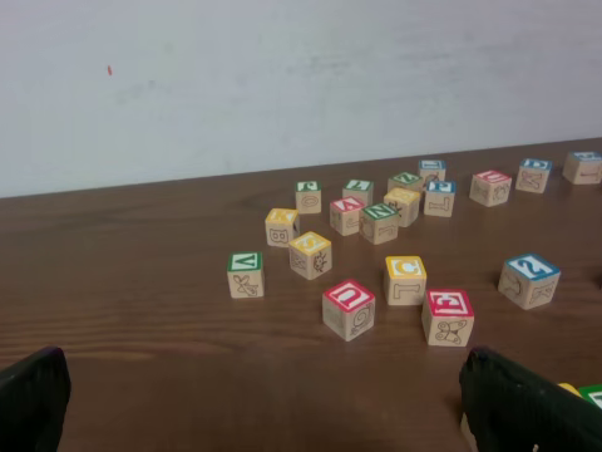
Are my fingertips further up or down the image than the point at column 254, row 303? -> In the image, the fingertips appear further down.
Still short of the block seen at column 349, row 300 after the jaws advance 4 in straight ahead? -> yes
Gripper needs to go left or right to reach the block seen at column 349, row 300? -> Pretty sure it's right.
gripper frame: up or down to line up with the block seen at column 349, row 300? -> It's down.
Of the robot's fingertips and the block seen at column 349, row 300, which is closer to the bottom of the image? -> The robot's fingertips are nearer the bottom of the image than the block seen at column 349, row 300.
